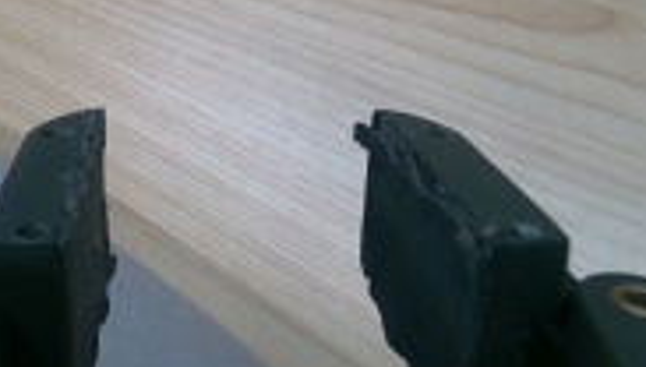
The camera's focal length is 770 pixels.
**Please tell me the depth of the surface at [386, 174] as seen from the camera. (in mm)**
~94 mm

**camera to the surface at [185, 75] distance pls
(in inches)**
~7.8 in

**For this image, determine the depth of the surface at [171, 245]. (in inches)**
~7.2 in

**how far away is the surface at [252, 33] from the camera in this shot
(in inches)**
~7.8 in

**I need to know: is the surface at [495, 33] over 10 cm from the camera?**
Yes

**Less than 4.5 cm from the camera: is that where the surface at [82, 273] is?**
No

